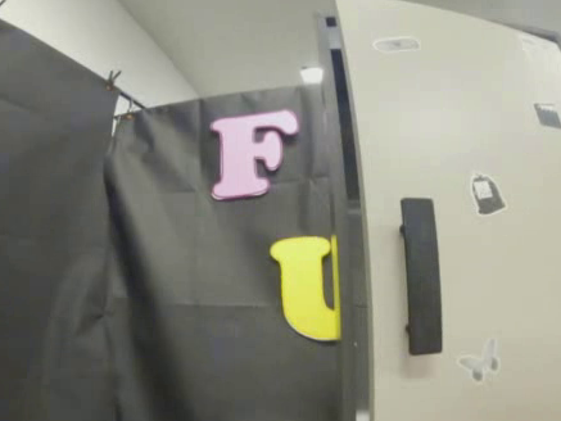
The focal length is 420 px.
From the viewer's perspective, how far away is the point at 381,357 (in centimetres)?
39.4

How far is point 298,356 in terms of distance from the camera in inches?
40.34

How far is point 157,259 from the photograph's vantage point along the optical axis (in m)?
1.188

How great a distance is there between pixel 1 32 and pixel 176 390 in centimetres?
131.5

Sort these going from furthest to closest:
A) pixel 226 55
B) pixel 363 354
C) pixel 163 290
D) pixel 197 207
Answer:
pixel 226 55 → pixel 197 207 → pixel 163 290 → pixel 363 354

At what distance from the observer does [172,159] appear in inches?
55.01

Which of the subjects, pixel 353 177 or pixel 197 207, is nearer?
pixel 353 177

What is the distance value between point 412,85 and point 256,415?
957mm

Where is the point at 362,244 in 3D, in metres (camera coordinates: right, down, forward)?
(0.091, 0.041, 0.447)

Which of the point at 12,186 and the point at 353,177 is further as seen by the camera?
the point at 12,186

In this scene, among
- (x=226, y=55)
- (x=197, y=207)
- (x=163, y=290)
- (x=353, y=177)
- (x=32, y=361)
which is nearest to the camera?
(x=353, y=177)

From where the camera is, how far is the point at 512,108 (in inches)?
19.69

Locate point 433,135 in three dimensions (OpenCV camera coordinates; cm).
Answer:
(18.8, -11.3, 48.3)

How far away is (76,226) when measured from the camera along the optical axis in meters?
1.134

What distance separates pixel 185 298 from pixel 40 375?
1.590 feet

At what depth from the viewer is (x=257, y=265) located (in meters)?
1.179

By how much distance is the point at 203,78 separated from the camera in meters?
3.554

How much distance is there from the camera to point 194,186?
1.353 meters

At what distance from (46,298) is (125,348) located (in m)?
0.301

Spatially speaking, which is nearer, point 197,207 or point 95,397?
point 95,397

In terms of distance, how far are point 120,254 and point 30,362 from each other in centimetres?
49.0

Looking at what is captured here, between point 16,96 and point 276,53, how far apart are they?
2.595m

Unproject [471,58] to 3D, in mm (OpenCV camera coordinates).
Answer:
(280, -274, 533)
